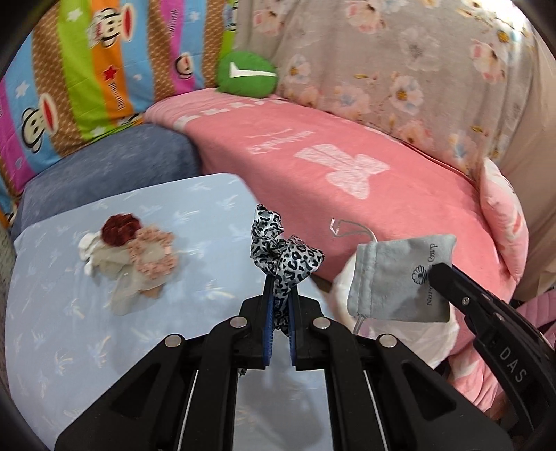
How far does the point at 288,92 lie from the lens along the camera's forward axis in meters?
1.04

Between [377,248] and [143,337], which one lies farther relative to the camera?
[143,337]

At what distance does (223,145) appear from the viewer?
566 mm

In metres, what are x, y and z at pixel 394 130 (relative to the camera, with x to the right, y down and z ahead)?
(0.524, -0.452, 0.829)

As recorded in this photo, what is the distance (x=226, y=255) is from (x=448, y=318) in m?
0.31

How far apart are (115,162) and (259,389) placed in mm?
724

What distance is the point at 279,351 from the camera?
239 millimetres

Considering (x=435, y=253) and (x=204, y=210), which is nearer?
(x=435, y=253)

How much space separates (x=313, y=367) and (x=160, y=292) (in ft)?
0.91

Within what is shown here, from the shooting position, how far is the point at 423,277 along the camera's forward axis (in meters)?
0.13

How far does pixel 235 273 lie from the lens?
1.027 ft

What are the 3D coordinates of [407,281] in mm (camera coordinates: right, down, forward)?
(97, 42, 142)

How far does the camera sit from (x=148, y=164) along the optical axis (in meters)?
0.57

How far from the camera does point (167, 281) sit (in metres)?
0.28

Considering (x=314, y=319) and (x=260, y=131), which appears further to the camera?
(x=260, y=131)

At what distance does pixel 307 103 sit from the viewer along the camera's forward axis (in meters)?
1.04

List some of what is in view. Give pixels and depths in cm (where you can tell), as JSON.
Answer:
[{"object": "leopard scrunchie", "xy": [283, 252]}, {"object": "blue sheet", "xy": [52, 330]}, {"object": "grey pouch", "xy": [400, 278], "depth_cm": 14.8}]

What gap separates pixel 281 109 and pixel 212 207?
27.07 inches
